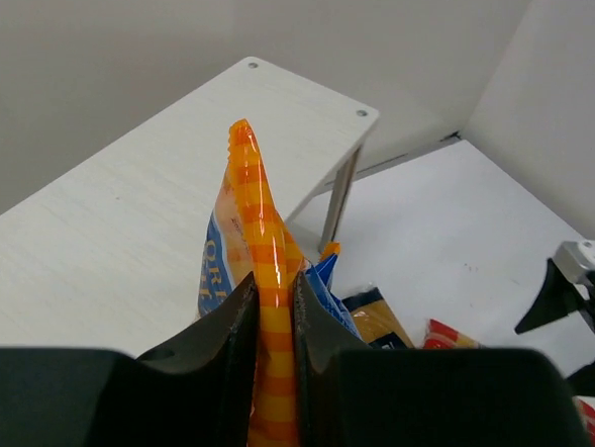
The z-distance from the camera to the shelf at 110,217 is 34cm.
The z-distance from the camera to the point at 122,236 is 33cm.
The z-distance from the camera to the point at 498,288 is 76cm.
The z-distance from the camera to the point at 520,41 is 87cm.
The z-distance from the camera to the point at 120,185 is 37cm.
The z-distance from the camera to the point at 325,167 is 41cm.
